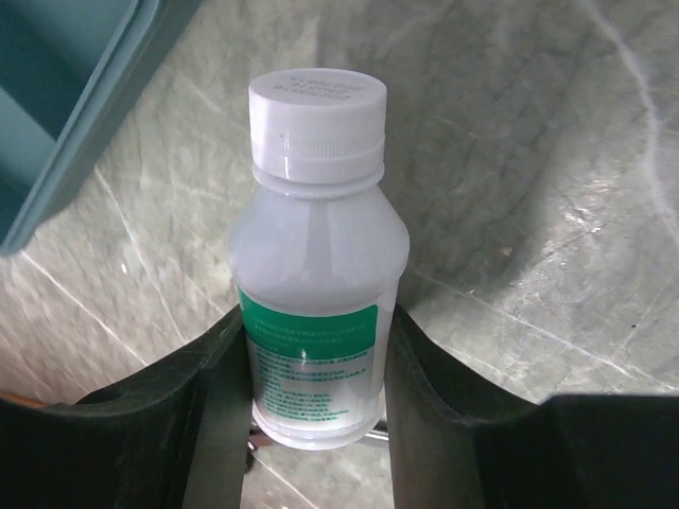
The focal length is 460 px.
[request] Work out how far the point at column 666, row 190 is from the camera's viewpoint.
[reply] 4.1 inches
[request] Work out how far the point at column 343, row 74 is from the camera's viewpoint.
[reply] 3.9 inches
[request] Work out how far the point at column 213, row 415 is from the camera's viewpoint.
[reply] 3.3 inches
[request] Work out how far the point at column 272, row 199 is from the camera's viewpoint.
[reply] 3.8 inches
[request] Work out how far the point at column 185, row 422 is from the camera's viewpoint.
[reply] 2.7 inches
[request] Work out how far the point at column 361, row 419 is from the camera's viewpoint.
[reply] 5.0 inches
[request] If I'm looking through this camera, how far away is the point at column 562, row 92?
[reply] 3.9 inches
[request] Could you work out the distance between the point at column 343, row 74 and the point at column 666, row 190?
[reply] 3.1 inches
